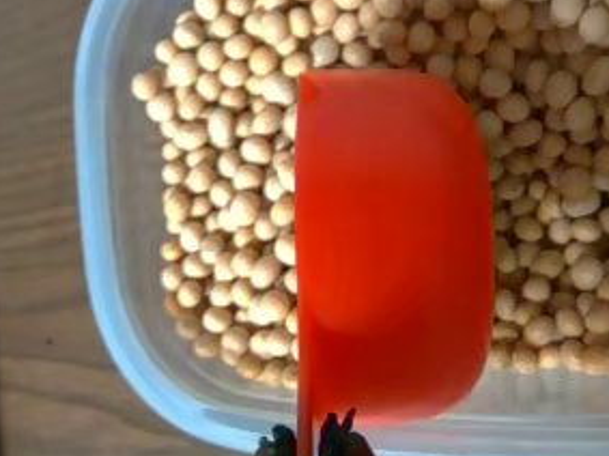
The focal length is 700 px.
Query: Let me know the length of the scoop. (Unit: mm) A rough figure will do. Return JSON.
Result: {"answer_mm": 60}
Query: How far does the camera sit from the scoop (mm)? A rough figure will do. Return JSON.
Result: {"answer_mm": 110}
